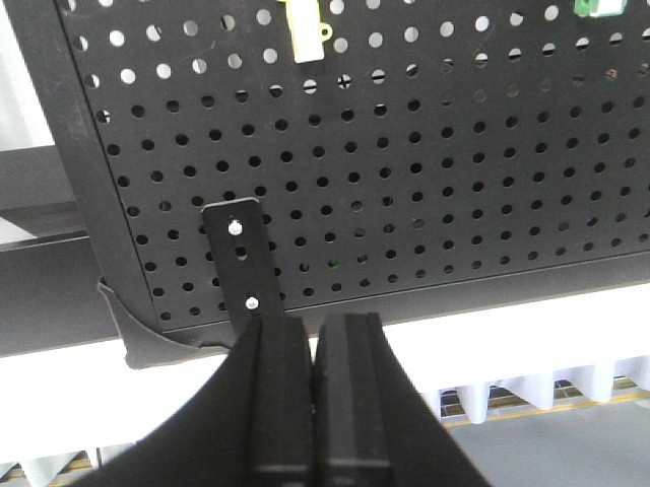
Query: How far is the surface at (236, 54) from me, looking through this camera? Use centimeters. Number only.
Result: 22.5
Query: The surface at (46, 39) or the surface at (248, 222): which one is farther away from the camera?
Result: surface at (248, 222)
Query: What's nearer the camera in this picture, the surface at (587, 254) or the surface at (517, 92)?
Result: surface at (517, 92)
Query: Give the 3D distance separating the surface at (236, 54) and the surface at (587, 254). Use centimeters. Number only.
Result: 22.0
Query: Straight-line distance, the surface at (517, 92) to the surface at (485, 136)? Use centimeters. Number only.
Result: 2.5
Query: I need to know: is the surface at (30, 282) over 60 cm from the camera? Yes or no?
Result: No
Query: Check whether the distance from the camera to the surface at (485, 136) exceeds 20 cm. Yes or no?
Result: Yes
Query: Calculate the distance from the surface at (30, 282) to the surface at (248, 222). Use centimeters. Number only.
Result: 14.4
